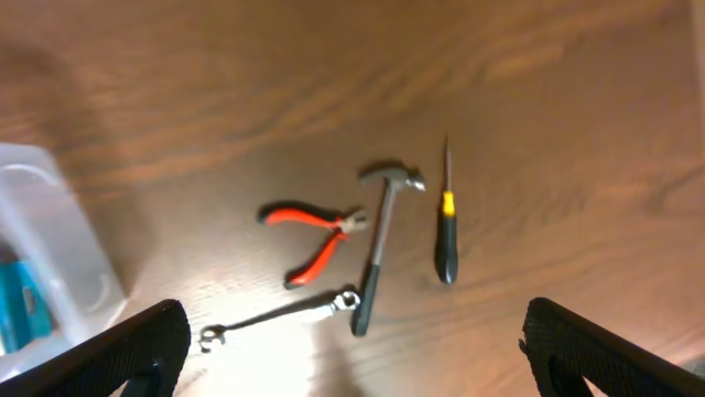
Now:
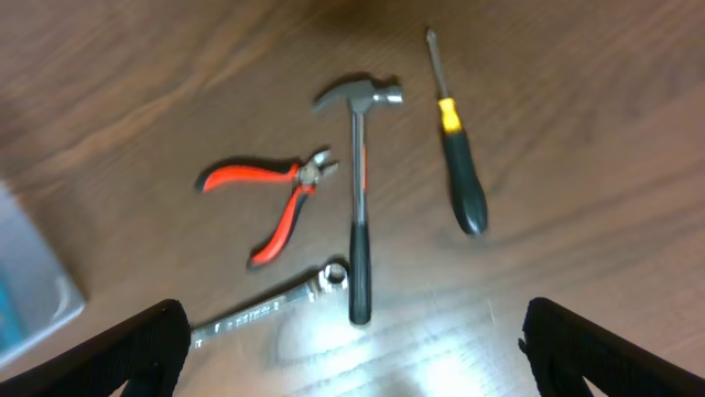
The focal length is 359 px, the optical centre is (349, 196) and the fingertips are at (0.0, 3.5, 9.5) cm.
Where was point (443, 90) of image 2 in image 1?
[448, 186]
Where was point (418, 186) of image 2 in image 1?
[414, 245]
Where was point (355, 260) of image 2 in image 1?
[366, 290]
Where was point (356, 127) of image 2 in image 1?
[388, 199]
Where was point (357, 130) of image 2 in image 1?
[389, 201]
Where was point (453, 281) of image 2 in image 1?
[423, 311]
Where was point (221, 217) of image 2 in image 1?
[270, 244]
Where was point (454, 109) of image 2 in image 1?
[452, 200]
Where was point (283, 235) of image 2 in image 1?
[321, 266]
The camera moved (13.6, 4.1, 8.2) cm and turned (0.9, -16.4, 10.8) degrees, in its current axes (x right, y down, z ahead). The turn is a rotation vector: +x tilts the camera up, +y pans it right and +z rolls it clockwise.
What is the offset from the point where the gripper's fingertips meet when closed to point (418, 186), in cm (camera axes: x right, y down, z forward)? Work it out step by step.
Same point in image 1: (414, 245)
Lens distortion: small
Without the rotation = (414, 245) rotated by (-0.9, 16.4, -10.8) degrees = (539, 231)
Disparity in x = 539 - 418 = 121 px
Pixels from centre = 539 - 349 = 190 px
Depth = (focal length * move right - pixels from centre * move ahead) / disparity = (359 * 13.6 - 190 * 8.2) / 121 = (4882.4 - 1558) / 121 = 3324.4 / 121 = 27.5 cm
Right of the camera = (x - centre x) * depth / focal length = (418 - 349) * 27.5 / 359 = 5.3 cm
Down from the camera = (y - centre y) * depth / focal length = (186 - 196) * 27.5 / 359 = -0.8 cm
From the fingertips = (right, down, depth) - fingertips = (5.3, -0.8, 27.5) - (0.0, 3.5, 9.5) = (5.3, -4.3, 18.0) cm
Between the fingers? no
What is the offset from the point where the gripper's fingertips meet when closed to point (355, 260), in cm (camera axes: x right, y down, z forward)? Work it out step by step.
Same point in image 1: (366, 290)
Lens distortion: small
Without the rotation = (366, 290) rotated by (-0.9, 16.4, -10.8) degrees = (493, 287)
Disparity in x = 493 - 355 = 138 px
Pixels from centre = 493 - 349 = 144 px
Depth = (focal length * move right - pixels from centre * move ahead) / disparity = (359 * 13.6 - 144 * 8.2) / 138 = (4882.4 - 1180.8) / 138 = 3701.6 / 138 = 26.8 cm
Right of the camera = (x - centre x) * depth / focal length = (355 - 349) * 26.8 / 359 = 0.4 cm
Down from the camera = (y - centre y) * depth / focal length = (260 - 196) * 26.8 / 359 = 4.8 cm
From the fingertips = (right, down, depth) - fingertips = (0.4, 4.8, 26.8) - (0.0, 3.5, 9.5) = (0.4, 1.3, 17.3) cm
Between the fingers? no
